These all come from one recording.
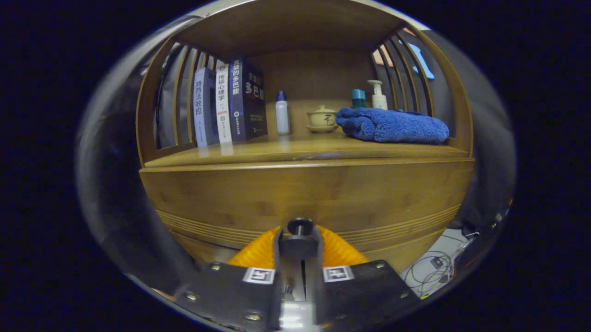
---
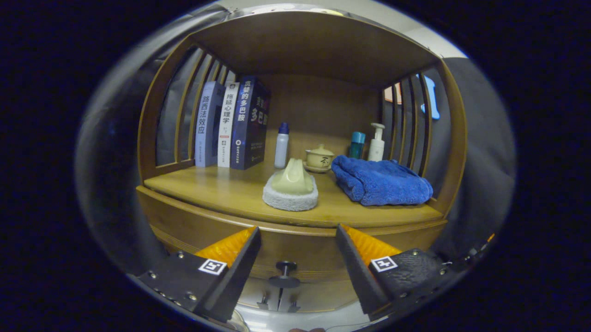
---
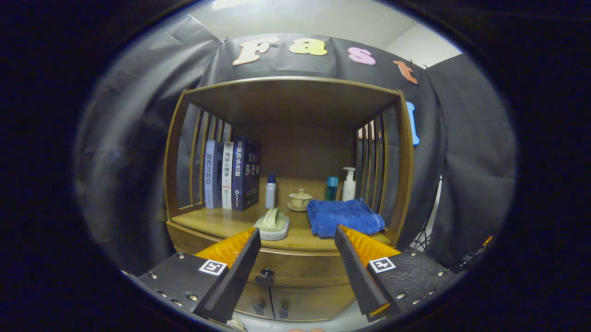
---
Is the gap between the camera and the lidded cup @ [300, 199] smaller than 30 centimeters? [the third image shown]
no
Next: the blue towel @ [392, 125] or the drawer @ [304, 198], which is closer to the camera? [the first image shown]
drawer
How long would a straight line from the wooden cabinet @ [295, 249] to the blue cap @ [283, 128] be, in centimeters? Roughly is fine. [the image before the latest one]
33
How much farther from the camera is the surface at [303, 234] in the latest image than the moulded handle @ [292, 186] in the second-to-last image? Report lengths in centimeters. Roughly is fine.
14
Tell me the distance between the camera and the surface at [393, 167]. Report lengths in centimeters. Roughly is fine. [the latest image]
64
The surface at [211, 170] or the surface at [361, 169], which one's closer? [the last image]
surface at [211, 170]
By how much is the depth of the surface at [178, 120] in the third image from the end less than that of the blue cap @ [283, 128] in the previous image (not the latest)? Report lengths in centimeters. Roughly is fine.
15
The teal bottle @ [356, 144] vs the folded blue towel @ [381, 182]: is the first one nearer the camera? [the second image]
no
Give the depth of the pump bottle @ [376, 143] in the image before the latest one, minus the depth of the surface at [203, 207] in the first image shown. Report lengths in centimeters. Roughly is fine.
25
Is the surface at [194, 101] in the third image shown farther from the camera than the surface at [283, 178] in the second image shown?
yes
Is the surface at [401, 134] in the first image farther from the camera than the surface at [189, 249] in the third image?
no
